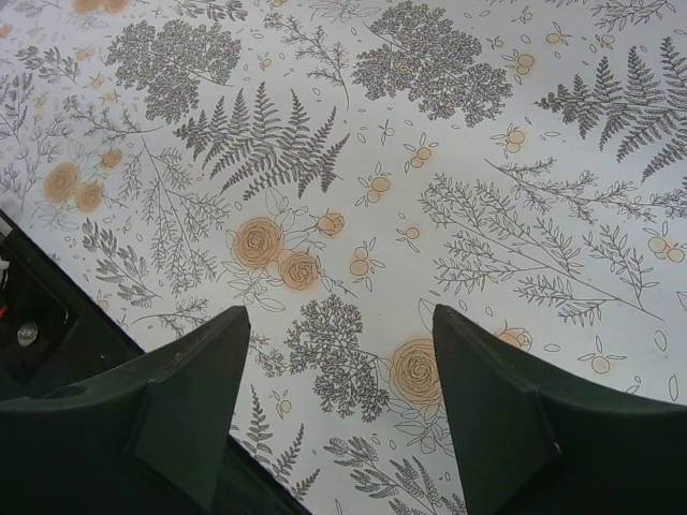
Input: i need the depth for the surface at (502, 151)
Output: 278 mm
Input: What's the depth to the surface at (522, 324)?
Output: 247 mm
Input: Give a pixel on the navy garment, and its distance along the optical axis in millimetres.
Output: Not in frame
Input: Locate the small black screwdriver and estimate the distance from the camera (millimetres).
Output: Not in frame
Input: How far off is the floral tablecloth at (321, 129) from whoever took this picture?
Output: 321 mm
